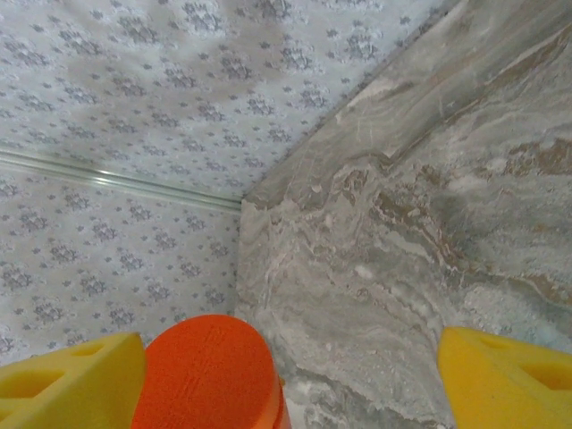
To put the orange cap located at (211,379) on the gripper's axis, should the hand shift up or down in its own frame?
down
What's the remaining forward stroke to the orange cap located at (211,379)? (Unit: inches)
0.4
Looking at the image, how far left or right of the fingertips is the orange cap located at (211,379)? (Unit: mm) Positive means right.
-25
